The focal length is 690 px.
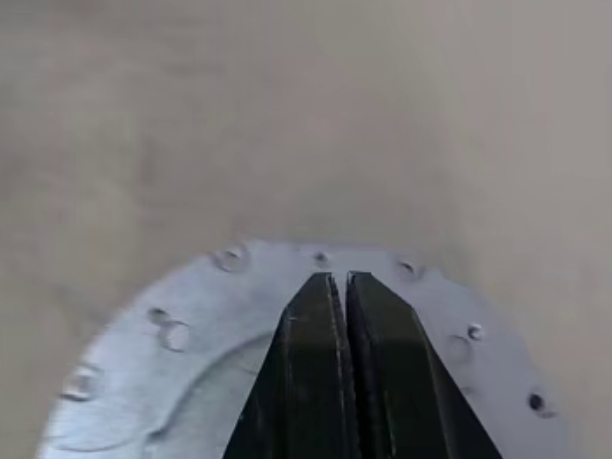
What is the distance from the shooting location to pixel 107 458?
105mm

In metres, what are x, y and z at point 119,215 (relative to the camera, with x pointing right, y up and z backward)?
(-0.054, 0.004, -0.196)

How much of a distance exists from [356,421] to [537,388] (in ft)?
0.20

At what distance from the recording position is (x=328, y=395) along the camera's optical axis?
0.233ft

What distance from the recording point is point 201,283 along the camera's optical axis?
12.1 centimetres

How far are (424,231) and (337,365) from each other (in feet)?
0.43

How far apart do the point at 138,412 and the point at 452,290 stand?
2.34 inches

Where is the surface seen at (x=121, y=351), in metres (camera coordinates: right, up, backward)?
(-0.031, -0.020, -0.114)

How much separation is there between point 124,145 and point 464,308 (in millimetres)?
126

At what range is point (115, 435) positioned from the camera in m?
0.11

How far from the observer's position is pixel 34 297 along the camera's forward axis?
0.18 meters

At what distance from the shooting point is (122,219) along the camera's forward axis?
0.20m

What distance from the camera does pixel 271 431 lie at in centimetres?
6.9

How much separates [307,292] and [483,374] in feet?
0.13

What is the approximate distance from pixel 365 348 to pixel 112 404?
0.05 metres

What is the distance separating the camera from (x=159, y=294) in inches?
4.71

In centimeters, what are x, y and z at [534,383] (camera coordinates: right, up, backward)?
(3.8, -2.6, -12.0)

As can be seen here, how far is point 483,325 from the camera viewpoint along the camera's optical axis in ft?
0.41
